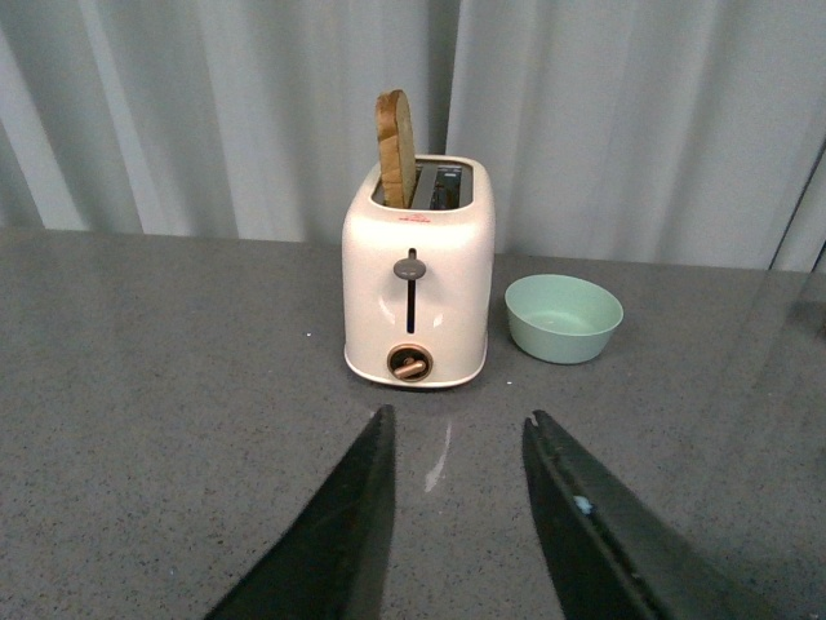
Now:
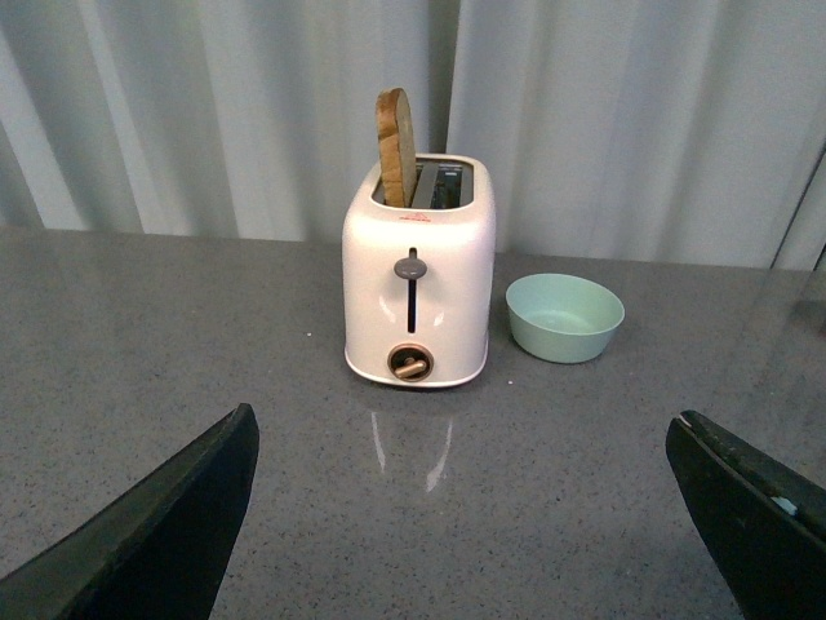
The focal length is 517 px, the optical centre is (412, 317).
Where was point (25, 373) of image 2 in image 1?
[25, 373]
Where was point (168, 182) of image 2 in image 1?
[168, 183]
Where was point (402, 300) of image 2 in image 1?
[401, 300]
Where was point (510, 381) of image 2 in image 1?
[509, 382]
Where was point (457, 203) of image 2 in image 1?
[456, 204]
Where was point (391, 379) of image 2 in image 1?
[390, 379]
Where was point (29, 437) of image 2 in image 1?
[28, 436]
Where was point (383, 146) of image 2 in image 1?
[383, 147]
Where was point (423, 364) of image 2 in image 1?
[423, 365]
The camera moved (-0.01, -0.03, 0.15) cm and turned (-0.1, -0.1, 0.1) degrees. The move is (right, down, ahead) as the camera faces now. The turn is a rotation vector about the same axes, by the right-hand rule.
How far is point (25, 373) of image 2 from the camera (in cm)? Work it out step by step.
Match in image 1: (25, 373)
Lens distortion: small
With the camera's turn undone = (25, 373) rotated by (0.1, 0.1, -0.1) degrees = (27, 373)
Shift in x = 27 - 25 = 2 px, too small to triangulate
Depth ~ 49.1 cm
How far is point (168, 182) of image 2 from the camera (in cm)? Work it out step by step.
Match in image 1: (168, 183)
Lens distortion: small
With the camera's turn undone = (168, 183) rotated by (0.1, 0.1, -0.1) degrees = (169, 183)
Shift in x = 169 - 168 = 1 px, too small to triangulate
Depth ~ 72.4 cm
